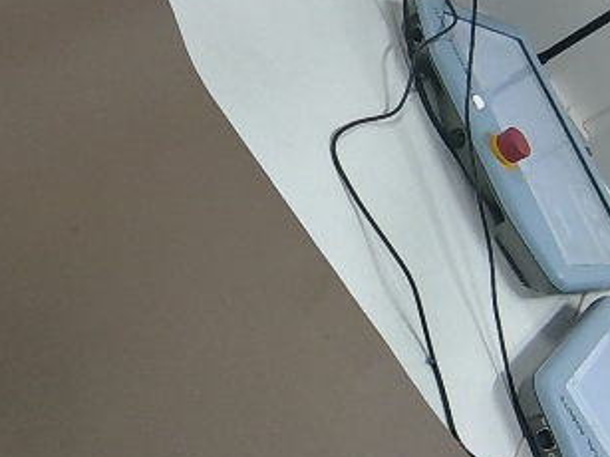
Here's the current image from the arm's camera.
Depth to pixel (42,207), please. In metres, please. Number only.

0.331

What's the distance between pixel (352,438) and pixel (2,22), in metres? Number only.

0.224

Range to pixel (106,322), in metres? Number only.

0.326

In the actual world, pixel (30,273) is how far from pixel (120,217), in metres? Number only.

0.052

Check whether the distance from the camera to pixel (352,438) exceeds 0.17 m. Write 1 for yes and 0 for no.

1

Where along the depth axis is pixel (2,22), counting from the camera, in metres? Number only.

0.365

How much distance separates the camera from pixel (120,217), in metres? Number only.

0.356

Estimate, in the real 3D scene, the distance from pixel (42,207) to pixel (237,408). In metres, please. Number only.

0.105

